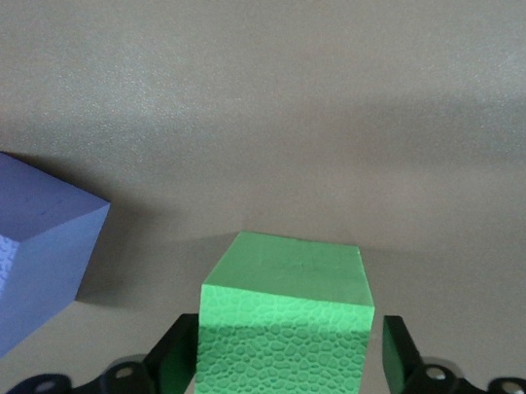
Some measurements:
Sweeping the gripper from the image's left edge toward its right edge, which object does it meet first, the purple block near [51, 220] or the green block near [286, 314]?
the purple block

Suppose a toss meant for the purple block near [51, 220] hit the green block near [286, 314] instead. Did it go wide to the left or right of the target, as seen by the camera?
right

